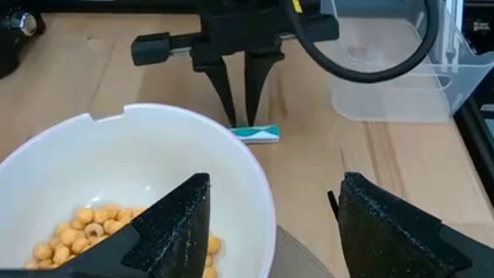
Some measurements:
If the image centre were the origin and the x-axis pointed left, would the bowl near 116,159's x value be positive or negative?
positive
Hit the bowl near 116,159 from its left side, as seen in the image: would it move toward the picture's middle?
yes
